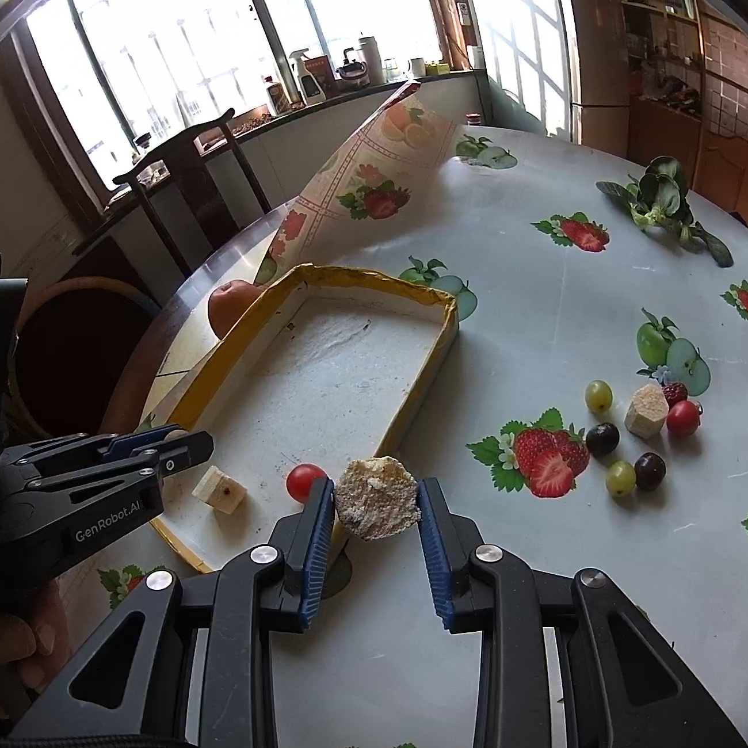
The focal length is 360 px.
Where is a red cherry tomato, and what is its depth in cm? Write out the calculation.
Location: (301, 479)
Edge pixels: (290, 495), (316, 465)
Size in pixels = sqrt((316 - 290)^2 + (495 - 465)^2) = 40 px
Physical size ≈ 2.9 cm
Depth = focal length * physical size / size in pixels = 360 * 2.9 / 40 = 26.1 cm
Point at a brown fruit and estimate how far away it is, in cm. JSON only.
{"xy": [234, 297], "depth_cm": 35.4}
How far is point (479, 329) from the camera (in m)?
0.317
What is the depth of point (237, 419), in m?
0.326
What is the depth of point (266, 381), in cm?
34.4
